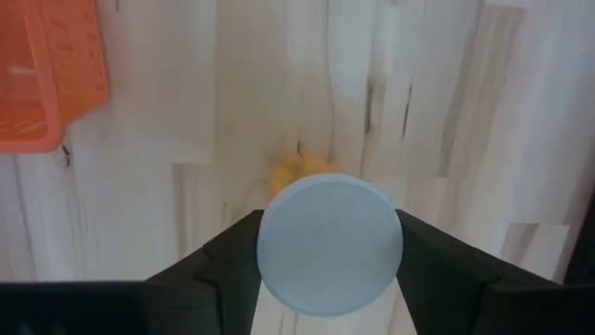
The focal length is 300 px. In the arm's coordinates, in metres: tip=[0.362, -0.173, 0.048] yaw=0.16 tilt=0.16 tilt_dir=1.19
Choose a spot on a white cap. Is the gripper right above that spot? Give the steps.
White cap: pixel (329, 247)
Going straight down, the gripper lands at: (327, 221)
Gap right in the picture ≈ -0.003 m
Gap up in the picture ≈ 0.000 m
Picture right, in the arm's axes = (cos(yaw), sin(yaw)) = (cos(0.16), sin(0.16)) = (0.987, 0.159)
Picture up, in the arm's axes = (-sin(yaw), cos(yaw)) = (-0.159, 0.987)
Move = gap right * picture right + gap up * picture up = -0.003 * (0.987, 0.159) + 0.000 * (-0.159, 0.987) = (-0.003, 0.000) m
New position = tip + move = (0.362, -0.173) + (-0.003, 0.000) = (0.359, -0.173) m
Distance to move = sqrt((-0.003)^2 + 0.000^2) = 0.003 m
Lined up (within 0.02 m)? 0.003 < 0.02, so yes
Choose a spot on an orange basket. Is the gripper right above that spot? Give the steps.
Orange basket: pixel (52, 63)
Going straight down, the gripper lands at: (327, 221)
Gap right in the picture ≈ -0.087 m
Gap up in the picture ≈ 0.053 m
Picture right, in the arm's axes = (cos(yaw), sin(yaw)) = (cos(0.16), sin(0.16)) = (0.987, 0.159)
Picture up, in the arm's axes = (-sin(yaw), cos(yaw)) = (-0.159, 0.987)
Move = gap right * picture right + gap up * picture up = -0.087 * (0.987, 0.159) + 0.053 * (-0.159, 0.987) = (-0.094, 0.038) m
New position = tip + move = (0.362, -0.173) + (-0.094, 0.038) = (0.268, -0.135) m
Distance to move = sqrt((-0.094)^2 + 0.038^2) = 0.101 m
Lined up (within 0.02 m)? 0.101 >= 0.02, so no
